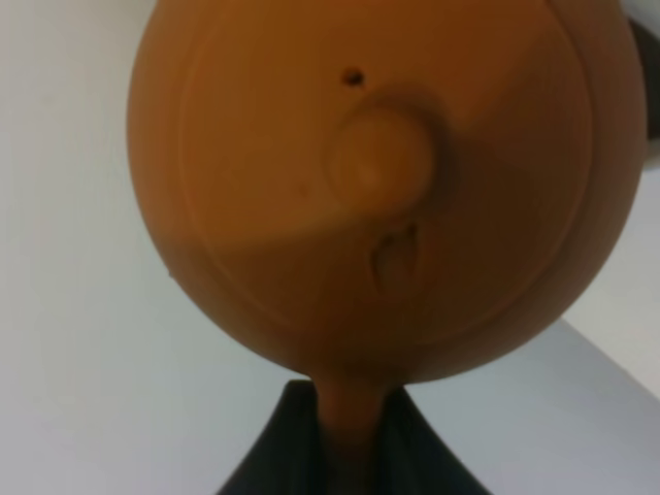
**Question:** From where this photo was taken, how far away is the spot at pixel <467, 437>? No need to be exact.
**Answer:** 42 centimetres

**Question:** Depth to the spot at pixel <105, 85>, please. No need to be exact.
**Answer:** 35 centimetres

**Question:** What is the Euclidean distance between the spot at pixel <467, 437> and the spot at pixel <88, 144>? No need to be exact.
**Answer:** 30 centimetres

